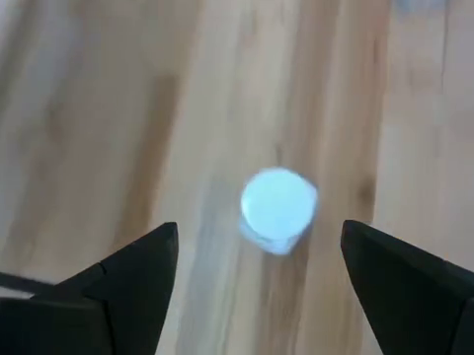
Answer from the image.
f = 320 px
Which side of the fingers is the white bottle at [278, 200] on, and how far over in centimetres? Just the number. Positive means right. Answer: +1.6
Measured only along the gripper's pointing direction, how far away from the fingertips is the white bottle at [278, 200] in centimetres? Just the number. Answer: 6.1
